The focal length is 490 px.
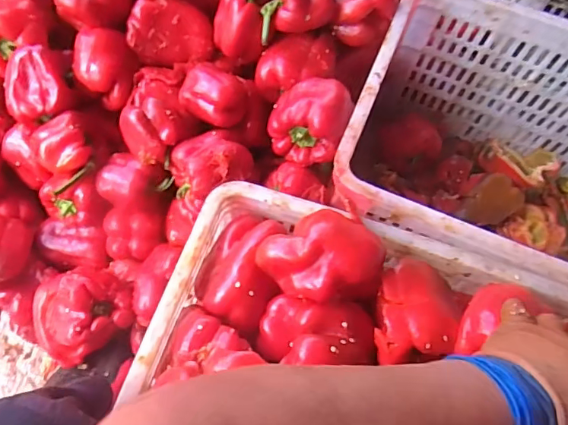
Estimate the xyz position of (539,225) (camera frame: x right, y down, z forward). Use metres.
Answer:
(0.395, 0.019, 0.780)

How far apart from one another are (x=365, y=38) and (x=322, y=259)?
0.34 metres

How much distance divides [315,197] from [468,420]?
337 millimetres

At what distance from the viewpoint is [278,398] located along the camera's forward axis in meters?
0.23

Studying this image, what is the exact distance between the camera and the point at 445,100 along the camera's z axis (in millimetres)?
827

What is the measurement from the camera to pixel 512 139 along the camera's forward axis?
841mm

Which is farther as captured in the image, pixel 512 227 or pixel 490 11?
pixel 512 227

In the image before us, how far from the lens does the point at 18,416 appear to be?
0.29 m

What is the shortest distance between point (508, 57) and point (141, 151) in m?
0.53

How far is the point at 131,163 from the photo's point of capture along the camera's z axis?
63.5 cm

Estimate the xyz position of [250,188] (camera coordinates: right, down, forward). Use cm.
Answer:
(-3.6, -2.6, 52.5)

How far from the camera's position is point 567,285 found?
1.662 ft

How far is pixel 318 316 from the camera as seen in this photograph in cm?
45.9

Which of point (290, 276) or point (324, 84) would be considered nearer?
point (290, 276)

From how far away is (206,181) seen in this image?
1.915 ft

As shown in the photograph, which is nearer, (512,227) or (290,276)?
(290,276)

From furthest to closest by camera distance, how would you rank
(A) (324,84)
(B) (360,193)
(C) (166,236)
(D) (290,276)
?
(C) (166,236)
(A) (324,84)
(B) (360,193)
(D) (290,276)

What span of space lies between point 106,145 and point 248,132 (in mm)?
201

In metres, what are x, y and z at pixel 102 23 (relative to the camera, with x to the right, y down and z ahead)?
(-0.240, -0.249, 0.630)

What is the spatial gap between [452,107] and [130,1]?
21.05 inches

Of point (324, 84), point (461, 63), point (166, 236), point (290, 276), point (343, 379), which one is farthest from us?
point (461, 63)

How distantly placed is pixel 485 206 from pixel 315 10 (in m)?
0.41

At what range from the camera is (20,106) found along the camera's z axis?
60.5 cm
